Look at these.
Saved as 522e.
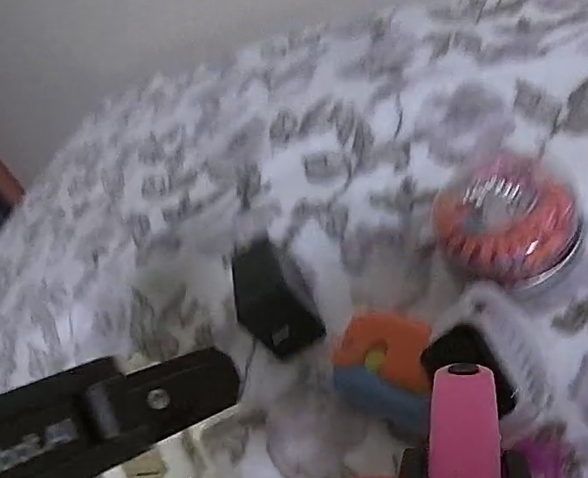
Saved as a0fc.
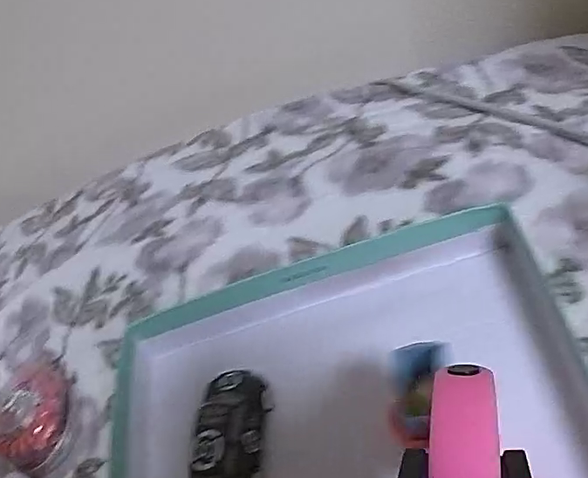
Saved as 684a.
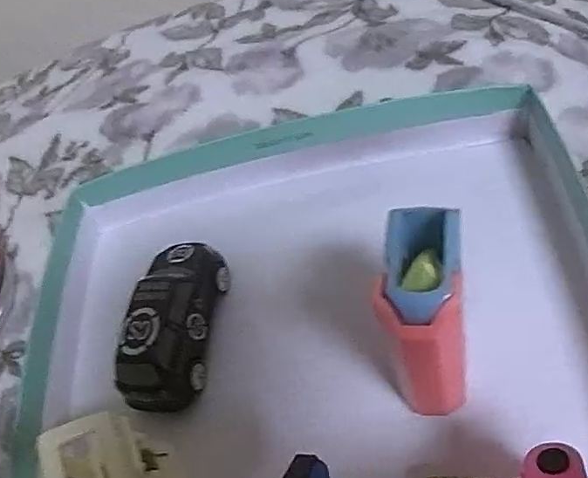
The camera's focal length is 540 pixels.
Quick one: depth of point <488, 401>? About 167 mm.
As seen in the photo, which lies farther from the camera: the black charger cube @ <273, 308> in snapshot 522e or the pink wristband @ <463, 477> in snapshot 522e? I'd go with the black charger cube.
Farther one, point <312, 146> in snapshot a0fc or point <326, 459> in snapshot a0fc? Point <312, 146> in snapshot a0fc is further away.
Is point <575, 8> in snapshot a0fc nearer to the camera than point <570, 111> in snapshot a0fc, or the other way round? Point <570, 111> in snapshot a0fc is closer.
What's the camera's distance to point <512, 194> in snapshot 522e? Around 235 mm.
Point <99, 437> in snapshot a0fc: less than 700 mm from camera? yes
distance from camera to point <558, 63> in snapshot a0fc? 402 mm.
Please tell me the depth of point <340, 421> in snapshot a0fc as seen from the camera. Somewhere near 246 mm.
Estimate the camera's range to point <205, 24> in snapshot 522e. About 671 mm.
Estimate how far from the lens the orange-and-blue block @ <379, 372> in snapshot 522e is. 220 mm from the camera.
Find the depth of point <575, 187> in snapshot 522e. That's 247 mm.
